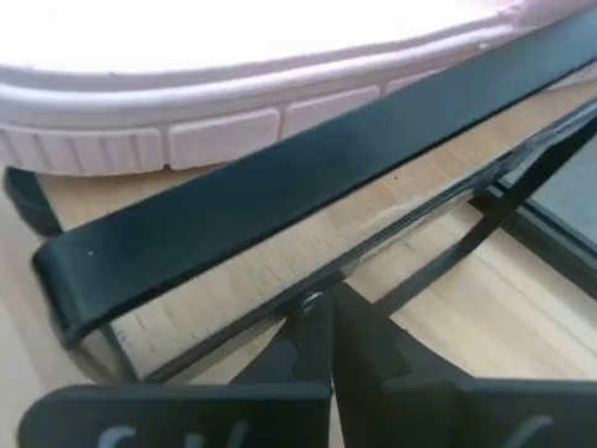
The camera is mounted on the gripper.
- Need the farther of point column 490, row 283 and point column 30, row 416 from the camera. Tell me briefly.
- Point column 490, row 283 is farther.
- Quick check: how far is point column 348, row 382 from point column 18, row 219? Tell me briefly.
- Roughly 26 centimeters.
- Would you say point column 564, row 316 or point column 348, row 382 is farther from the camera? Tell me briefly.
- That's point column 564, row 316.
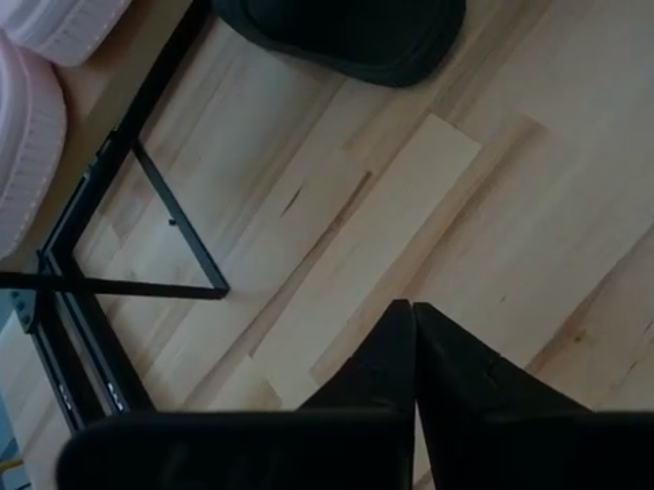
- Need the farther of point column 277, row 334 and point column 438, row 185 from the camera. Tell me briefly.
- Point column 277, row 334 is farther.
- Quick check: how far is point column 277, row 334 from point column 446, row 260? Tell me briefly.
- Roughly 13 centimeters.
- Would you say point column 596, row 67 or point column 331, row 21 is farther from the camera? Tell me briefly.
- That's point column 331, row 21.
